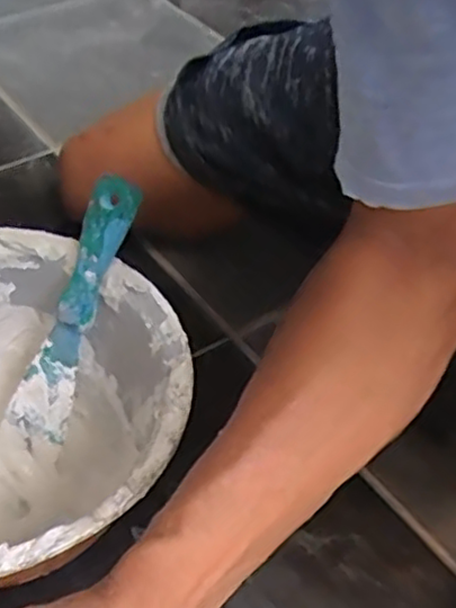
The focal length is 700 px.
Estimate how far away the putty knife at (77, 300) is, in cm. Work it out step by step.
Opposite edges: (119, 176), (29, 445)
True span across the line of sight ≈ 17.8 cm
Span in the image = √((119 − 29)² + (445 − 176)²) = 284 px
Distance = focal length × true span / span in the image = 700 × 17.8 / 284 = 43.9 cm
